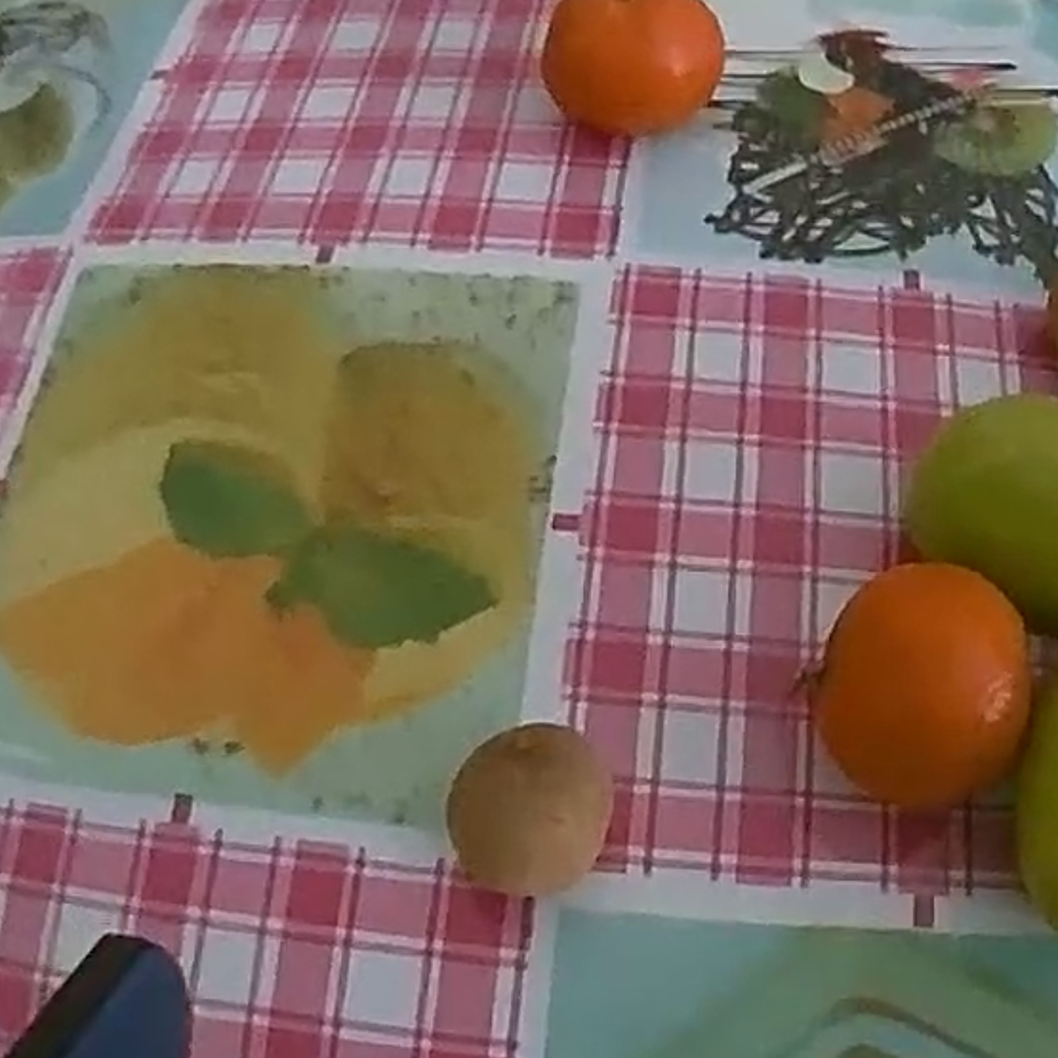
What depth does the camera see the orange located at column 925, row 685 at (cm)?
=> about 19.5 cm
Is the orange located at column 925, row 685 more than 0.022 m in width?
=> yes
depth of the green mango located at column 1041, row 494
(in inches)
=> about 8.2 in
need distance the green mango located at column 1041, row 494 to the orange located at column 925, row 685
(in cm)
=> about 4.4 cm
